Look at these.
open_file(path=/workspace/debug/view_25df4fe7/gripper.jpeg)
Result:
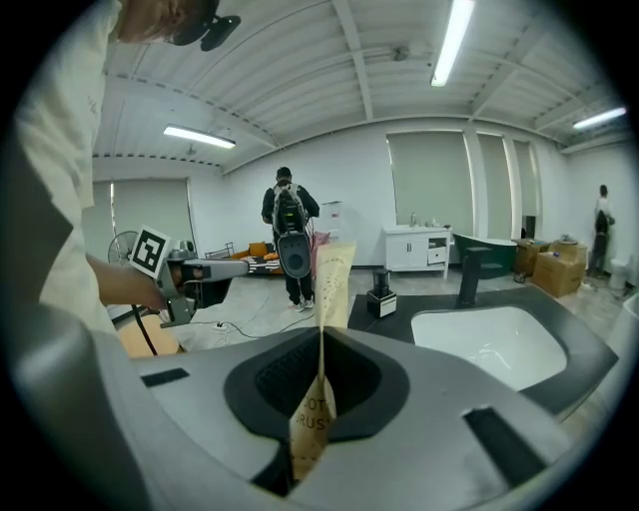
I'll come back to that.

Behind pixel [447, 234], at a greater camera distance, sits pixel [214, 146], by 1.9 feet.
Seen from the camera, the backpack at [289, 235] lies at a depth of 4.7 feet.
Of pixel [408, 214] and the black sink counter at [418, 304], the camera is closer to the black sink counter at [418, 304].
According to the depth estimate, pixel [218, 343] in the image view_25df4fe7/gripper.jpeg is 4.1 feet from the camera.
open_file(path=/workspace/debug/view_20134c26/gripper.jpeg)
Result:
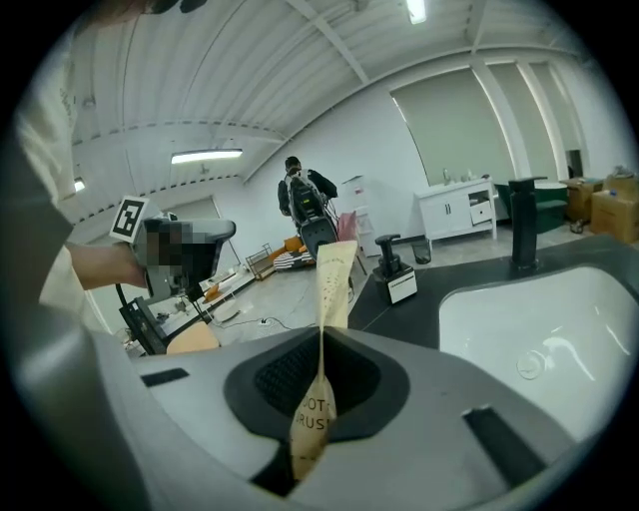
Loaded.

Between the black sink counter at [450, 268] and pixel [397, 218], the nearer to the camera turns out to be the black sink counter at [450, 268].
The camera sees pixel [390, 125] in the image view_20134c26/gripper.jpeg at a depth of 5.9 feet.
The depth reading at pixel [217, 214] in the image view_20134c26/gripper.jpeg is 11.6 feet.
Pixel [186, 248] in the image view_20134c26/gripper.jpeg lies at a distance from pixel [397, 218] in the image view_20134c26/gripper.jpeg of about 8.9 feet.
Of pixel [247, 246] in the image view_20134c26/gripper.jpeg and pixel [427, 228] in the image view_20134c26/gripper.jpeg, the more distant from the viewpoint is pixel [247, 246] in the image view_20134c26/gripper.jpeg.
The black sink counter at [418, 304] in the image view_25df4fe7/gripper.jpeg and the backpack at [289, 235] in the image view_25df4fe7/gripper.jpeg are 4.0 feet apart.
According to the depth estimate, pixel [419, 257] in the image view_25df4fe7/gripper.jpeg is 6.7 feet from the camera.
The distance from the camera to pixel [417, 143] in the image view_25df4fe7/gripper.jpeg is 6.7 feet.
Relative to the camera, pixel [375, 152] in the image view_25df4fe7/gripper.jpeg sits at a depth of 7.6 feet.
